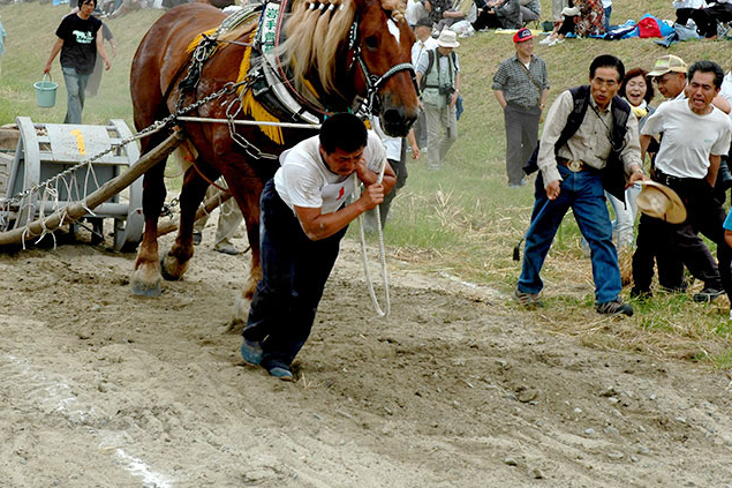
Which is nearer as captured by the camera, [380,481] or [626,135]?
[380,481]

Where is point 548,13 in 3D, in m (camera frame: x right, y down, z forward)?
(3.46, -4.38, 21.07)

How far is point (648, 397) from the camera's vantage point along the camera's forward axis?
20.1 ft

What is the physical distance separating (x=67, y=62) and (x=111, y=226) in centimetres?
440

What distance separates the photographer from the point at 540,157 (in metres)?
8.01

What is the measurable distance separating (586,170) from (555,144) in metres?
0.30

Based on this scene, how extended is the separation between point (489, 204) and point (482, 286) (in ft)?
9.70

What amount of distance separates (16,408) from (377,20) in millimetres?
2782

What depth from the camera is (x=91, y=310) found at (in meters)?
7.59

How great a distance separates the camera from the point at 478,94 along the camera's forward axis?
17921 mm

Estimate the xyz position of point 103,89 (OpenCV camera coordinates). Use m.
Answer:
(-5.69, -3.36, 24.60)

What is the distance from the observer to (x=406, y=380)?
623cm

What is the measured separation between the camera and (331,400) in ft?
19.2

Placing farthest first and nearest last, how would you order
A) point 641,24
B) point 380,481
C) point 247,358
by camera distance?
point 641,24 → point 247,358 → point 380,481

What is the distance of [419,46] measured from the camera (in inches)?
564

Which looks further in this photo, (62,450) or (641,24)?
(641,24)

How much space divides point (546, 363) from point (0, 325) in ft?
11.0

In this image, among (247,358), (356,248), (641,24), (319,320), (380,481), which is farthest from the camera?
(641,24)

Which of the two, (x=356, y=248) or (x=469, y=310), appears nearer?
(x=469, y=310)

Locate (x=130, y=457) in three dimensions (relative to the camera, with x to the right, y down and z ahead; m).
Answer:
(-1.02, 0.93, 4.99)

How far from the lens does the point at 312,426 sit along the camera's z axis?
18.0 feet

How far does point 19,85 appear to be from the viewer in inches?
969

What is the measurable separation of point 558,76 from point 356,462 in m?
12.7
